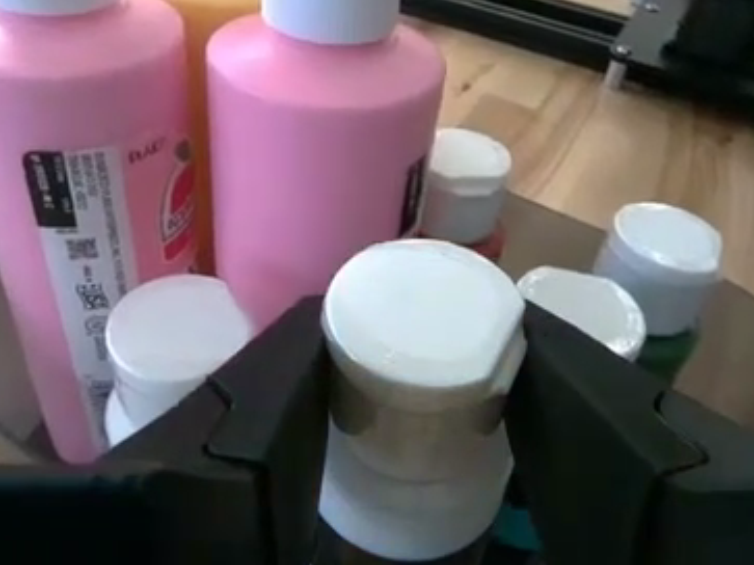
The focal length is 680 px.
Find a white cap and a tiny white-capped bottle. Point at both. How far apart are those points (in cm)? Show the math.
White cap: pixel (395, 464), depth ≈ 9.1 cm
Tiny white-capped bottle: pixel (422, 325), depth ≈ 8.7 cm
Gap across the image ≈ 2.0 cm
Depth gap = 9.1 - 8.7 = 0.4 cm
Distance = √(gap across the image² + depth gap²) = √(2.0² + 0.4²) = 2.0 cm
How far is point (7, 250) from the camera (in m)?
0.15
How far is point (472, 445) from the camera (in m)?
0.09
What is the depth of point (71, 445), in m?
0.19
